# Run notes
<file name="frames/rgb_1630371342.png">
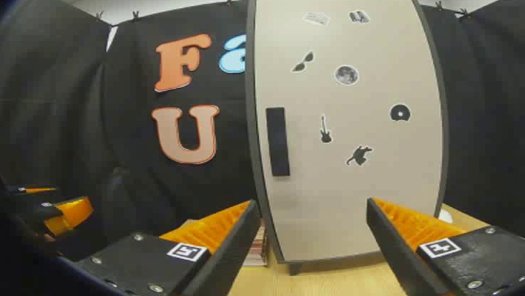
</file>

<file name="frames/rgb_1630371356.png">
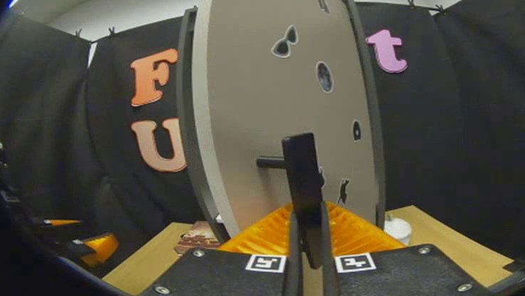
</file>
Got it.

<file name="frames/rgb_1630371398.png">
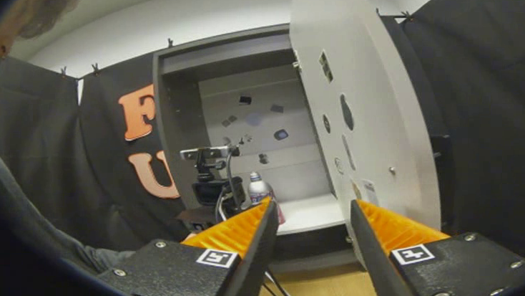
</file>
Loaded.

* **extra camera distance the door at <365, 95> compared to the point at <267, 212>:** 27 millimetres
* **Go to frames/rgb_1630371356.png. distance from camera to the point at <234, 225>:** 129 millimetres
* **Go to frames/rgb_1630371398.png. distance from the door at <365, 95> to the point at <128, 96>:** 948 millimetres
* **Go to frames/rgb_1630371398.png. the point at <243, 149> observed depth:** 909 millimetres
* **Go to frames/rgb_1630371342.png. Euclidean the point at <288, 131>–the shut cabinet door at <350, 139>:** 117 millimetres
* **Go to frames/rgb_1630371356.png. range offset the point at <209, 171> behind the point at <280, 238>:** 24 millimetres
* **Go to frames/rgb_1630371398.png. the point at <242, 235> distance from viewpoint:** 112 millimetres
